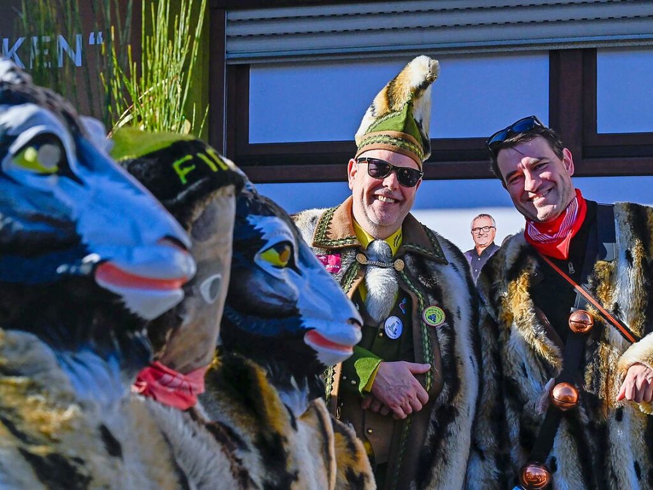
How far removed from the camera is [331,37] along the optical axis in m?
4.69

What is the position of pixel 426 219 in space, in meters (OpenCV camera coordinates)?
(0.48, -0.12, 4.69)

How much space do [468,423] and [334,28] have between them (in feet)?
8.14

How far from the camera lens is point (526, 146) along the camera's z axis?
9.50ft

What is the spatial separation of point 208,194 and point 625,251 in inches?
72.5

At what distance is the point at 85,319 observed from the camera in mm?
1110

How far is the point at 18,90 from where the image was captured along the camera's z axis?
3.57 feet

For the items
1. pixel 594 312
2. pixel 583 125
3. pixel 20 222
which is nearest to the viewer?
pixel 20 222

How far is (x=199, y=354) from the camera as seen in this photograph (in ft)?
4.22

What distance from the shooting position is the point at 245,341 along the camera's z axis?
1.44 metres

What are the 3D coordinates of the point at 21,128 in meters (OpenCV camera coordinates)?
(-0.33, -0.13, 1.06)

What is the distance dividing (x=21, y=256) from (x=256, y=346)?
0.46 m

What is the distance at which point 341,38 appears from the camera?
185 inches

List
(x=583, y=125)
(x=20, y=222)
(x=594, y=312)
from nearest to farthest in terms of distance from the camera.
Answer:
(x=20, y=222), (x=594, y=312), (x=583, y=125)

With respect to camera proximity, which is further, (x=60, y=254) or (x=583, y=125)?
(x=583, y=125)

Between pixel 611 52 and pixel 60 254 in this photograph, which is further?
pixel 611 52

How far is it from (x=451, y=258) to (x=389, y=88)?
560 mm

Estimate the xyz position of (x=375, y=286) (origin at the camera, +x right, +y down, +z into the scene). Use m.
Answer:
(0.14, 0.12, 2.79)

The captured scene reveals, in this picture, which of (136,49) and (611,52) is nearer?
(136,49)

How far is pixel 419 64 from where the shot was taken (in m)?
2.89

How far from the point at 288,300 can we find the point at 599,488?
163cm

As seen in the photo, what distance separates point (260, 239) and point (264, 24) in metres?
3.48

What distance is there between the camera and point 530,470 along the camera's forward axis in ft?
8.81
